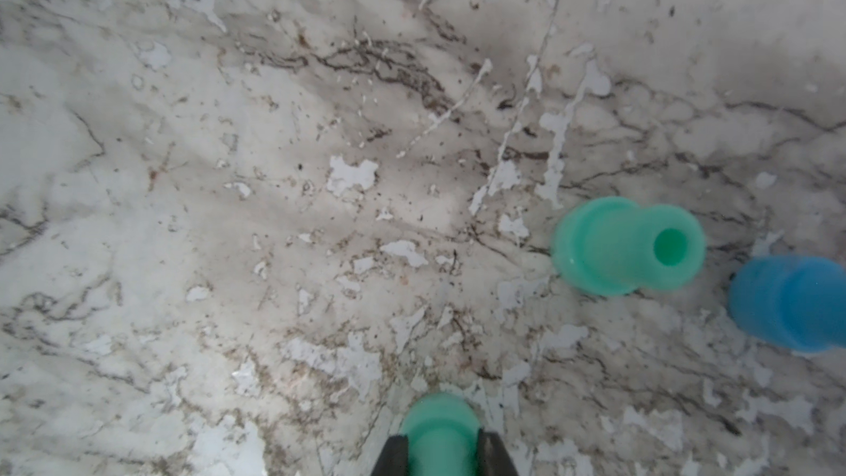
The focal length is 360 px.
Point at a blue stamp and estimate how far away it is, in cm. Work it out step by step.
Pixel: (832, 308)
Opposite edges: (833, 346), (840, 266)
Span in the image = sqrt((840 - 833)^2 + (346 - 266)^2) = 80 px
True span: about 2.0 cm
Depth = focal length * true span / span in the image = 360 * 2.0 / 80 = 9.0 cm
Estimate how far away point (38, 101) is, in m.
0.107
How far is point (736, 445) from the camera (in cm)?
11.8
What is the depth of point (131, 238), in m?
0.109
